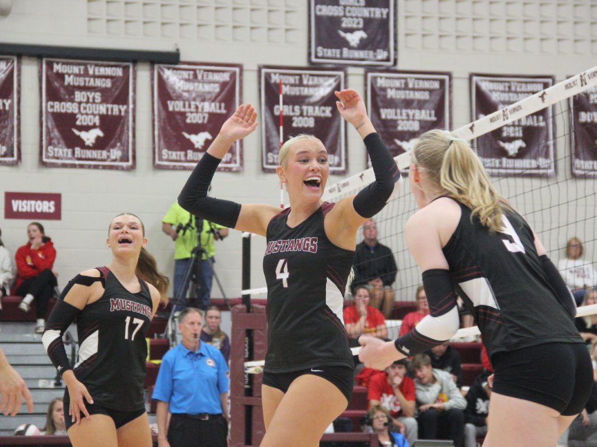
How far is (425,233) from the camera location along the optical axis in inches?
123

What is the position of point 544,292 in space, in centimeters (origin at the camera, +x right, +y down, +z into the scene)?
(92, 26, 306)

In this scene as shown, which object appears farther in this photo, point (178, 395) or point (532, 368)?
point (178, 395)

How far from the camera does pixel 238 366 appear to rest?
712 centimetres

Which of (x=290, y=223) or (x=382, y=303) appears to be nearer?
(x=290, y=223)

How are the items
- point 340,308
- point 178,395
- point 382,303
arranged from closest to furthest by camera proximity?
point 340,308 → point 178,395 → point 382,303

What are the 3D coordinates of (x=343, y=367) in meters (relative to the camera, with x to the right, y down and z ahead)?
(0.20, 0.66, 3.73)

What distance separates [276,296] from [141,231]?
1.96 metres

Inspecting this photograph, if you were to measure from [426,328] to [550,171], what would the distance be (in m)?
11.9

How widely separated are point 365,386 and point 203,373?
3.26m

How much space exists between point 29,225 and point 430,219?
405 inches

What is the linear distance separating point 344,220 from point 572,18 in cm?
1246

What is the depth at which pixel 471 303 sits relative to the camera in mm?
3125

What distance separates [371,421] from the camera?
882 cm

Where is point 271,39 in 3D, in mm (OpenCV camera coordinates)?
(-460, -3148, 14007)

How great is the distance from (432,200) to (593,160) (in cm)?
1184

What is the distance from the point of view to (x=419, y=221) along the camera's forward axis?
3.16 metres

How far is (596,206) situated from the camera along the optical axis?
1444cm

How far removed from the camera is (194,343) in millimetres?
8028

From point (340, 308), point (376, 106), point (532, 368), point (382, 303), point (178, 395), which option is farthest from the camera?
point (376, 106)

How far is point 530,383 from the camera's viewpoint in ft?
9.53

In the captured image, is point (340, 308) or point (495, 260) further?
point (340, 308)

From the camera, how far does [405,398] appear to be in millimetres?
9416
